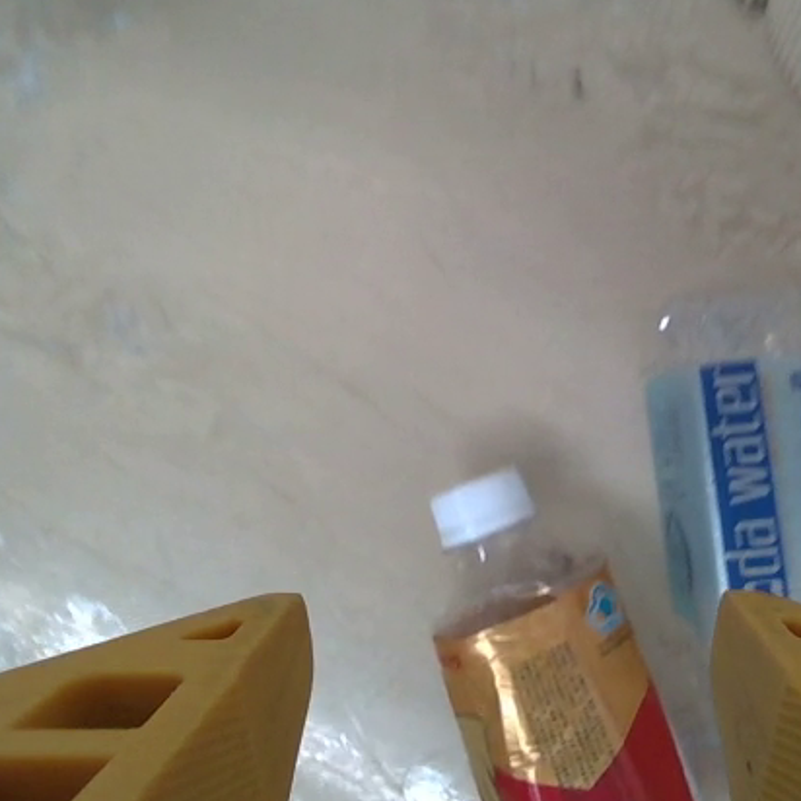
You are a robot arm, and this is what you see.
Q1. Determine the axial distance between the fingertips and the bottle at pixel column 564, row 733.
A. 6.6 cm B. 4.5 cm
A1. A

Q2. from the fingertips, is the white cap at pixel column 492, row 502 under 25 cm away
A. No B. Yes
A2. B

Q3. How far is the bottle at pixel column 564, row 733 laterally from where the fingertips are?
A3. Right: 1.4 cm.

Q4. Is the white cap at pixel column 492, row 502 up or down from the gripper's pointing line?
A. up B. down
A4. B

